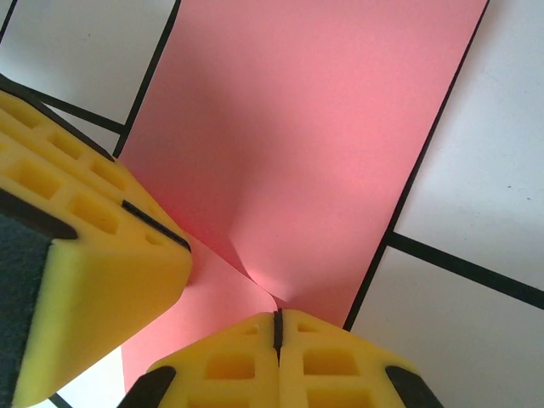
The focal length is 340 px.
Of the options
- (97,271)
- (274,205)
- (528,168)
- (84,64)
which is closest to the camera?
(97,271)

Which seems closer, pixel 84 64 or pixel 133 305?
pixel 133 305

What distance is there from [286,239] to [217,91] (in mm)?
56

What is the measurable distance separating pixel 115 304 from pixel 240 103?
0.239ft

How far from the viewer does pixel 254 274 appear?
0.333 feet

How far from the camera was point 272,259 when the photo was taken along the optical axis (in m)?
0.100

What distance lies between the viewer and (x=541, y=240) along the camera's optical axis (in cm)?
7.8

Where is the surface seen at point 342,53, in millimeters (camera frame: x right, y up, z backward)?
(21, 46, -101)

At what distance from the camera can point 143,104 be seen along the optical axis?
0.413 feet

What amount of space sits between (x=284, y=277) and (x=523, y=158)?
0.224 ft

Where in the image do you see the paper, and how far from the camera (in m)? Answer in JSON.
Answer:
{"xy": [322, 127], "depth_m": 0.100}

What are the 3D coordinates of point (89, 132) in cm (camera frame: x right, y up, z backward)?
(-7.3, 3.0, -13.4)

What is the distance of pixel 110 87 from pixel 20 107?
5.8 cm

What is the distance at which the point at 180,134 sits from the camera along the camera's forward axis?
11.8cm

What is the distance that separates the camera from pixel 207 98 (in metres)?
0.116

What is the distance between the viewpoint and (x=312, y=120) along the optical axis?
0.101 meters

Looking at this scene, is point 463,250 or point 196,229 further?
point 196,229

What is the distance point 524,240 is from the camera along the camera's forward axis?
0.079 meters
